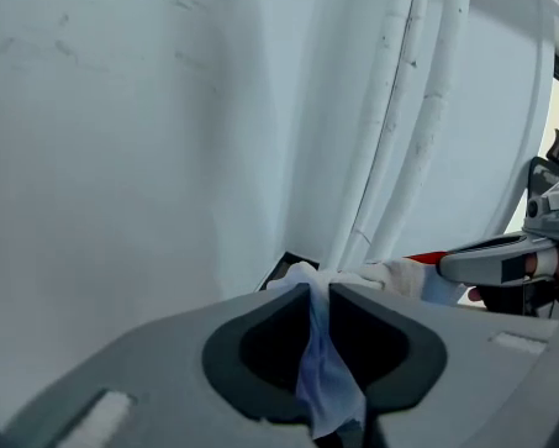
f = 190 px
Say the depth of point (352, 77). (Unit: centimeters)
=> 55
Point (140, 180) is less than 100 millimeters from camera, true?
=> no
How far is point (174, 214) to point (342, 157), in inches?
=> 26
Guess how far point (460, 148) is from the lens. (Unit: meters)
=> 0.52
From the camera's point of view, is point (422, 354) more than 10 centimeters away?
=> no
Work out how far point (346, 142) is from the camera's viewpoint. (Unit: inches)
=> 27
